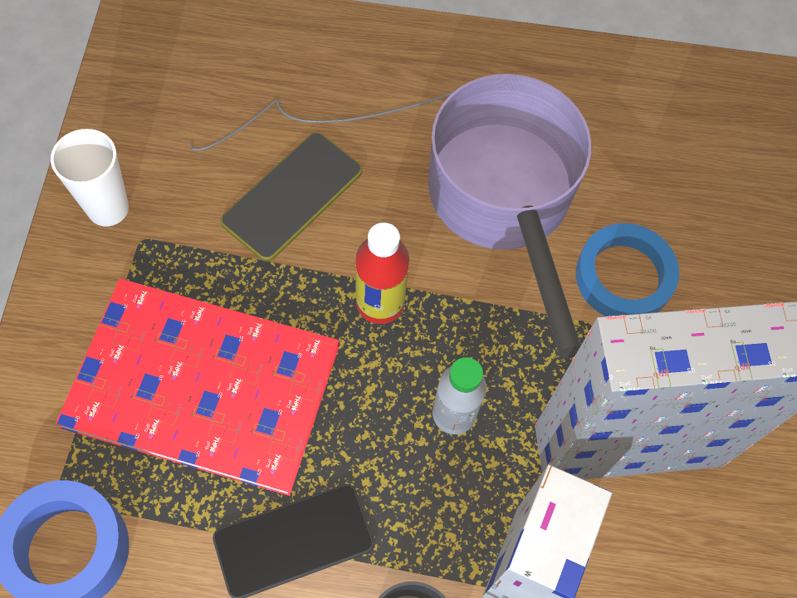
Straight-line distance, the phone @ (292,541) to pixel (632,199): 54 centimeters.
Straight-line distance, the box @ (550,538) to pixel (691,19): 163 centimeters.
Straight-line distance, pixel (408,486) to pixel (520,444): 12 centimeters.
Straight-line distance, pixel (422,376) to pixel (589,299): 20 centimeters.
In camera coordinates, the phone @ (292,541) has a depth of 97 centimeters.
